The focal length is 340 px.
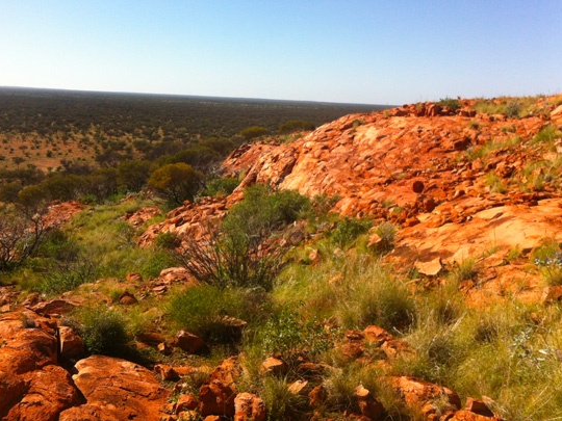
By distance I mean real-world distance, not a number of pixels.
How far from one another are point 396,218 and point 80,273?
6.04 metres

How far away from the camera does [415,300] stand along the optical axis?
3.42 meters

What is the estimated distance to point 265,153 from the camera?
14869 mm

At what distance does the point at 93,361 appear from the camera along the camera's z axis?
8.64 feet

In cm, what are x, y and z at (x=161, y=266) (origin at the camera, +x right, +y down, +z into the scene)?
(-246, 116, 695)

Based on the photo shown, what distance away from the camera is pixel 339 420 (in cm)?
213

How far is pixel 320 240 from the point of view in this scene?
21.0ft

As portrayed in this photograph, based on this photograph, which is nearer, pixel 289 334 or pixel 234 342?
pixel 289 334

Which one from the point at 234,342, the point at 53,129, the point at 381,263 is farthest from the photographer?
the point at 53,129

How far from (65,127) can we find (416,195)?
184 ft

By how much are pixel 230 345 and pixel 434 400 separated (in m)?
1.81

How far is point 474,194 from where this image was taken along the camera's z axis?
19.9 feet

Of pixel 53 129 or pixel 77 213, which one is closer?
pixel 77 213

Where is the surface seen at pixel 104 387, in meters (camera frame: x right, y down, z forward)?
(-1.22, 1.23, 2.33)

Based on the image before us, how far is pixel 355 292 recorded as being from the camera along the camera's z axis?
369 centimetres

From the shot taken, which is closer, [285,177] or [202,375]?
[202,375]

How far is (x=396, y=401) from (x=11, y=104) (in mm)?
95916

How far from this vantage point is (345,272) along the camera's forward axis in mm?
4508

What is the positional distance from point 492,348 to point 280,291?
2412 millimetres

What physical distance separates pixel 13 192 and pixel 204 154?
43.2ft

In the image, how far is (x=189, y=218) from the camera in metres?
10.4

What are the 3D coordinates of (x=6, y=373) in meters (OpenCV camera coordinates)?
(-1.71, 1.02, 2.07)

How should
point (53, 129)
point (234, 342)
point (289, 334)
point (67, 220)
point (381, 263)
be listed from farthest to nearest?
point (53, 129)
point (67, 220)
point (381, 263)
point (234, 342)
point (289, 334)
